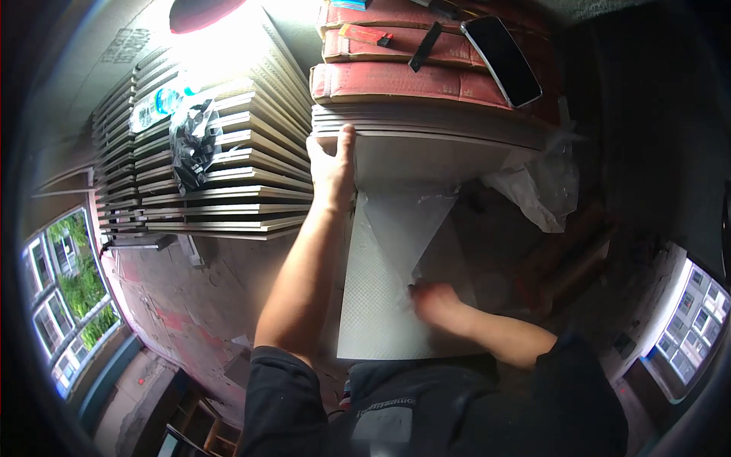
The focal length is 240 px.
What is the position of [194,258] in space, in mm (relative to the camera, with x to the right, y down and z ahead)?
(-1221, 166, 1153)

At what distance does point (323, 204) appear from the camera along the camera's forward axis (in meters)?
0.314

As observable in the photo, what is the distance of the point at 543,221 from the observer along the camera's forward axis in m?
0.474

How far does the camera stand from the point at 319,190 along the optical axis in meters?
0.329

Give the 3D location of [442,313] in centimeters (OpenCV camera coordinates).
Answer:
(11.0, 15.1, 41.3)

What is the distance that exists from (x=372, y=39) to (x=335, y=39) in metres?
0.061

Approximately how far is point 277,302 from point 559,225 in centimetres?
61.5

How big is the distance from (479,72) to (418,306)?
434 millimetres

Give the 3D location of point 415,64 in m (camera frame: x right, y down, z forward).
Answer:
(0.045, -0.236, 0.268)

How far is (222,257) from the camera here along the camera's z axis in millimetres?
1272

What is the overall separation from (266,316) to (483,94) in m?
0.434

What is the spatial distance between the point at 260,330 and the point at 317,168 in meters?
0.248

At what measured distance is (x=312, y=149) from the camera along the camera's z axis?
0.354 m

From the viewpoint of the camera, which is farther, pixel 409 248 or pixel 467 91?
pixel 409 248

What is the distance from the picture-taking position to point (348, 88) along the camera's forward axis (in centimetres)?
28.2

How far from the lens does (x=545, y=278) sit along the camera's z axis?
1.277m

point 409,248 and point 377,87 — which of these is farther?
point 409,248

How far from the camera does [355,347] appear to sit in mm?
553

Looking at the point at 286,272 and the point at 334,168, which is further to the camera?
the point at 334,168

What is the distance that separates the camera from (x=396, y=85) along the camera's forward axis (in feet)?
0.927

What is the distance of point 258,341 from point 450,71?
46.9 cm
